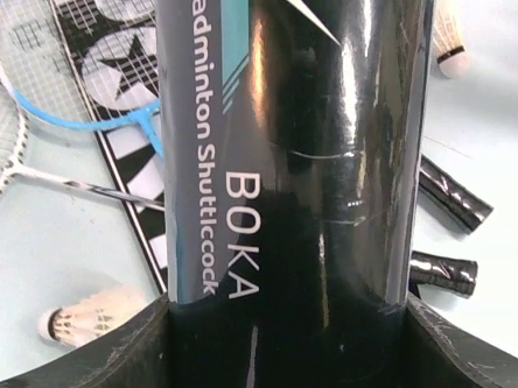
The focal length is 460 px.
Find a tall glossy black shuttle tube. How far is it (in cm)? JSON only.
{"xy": [294, 62], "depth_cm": 8.6}
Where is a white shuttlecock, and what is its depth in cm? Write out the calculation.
Location: (76, 324)
Endpoints: (41, 336), (144, 299)
Apparent span = sqrt((144 - 41)^2 + (336 - 299)^2) = 109 px
True span: about 8.4 cm
Depth = focal length * true span / apparent span = 460 * 8.4 / 109 = 35.4 cm
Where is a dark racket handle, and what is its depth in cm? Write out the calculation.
Location: (468, 210)
Endpoints: (439, 207), (458, 183)
Apparent span = sqrt((458 - 439)^2 + (207 - 183)^2) = 31 px
True span: about 2.6 cm
Depth = focal length * true span / apparent span = 460 * 2.6 / 31 = 38.6 cm
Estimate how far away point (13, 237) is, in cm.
40.6
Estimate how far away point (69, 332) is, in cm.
35.4
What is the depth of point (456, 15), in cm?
42.8
